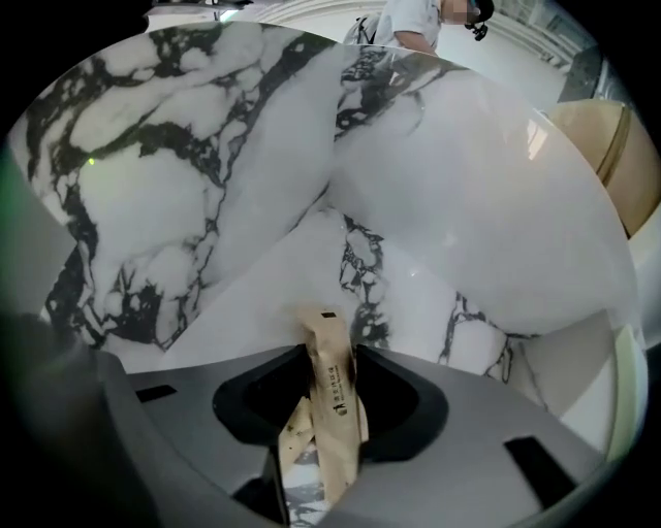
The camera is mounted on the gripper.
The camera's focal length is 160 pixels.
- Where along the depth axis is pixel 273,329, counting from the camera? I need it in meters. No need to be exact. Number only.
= 0.11
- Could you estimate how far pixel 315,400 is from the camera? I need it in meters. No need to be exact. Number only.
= 0.09
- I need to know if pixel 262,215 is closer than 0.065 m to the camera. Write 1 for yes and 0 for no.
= 0
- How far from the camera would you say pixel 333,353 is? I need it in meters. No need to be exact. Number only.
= 0.10
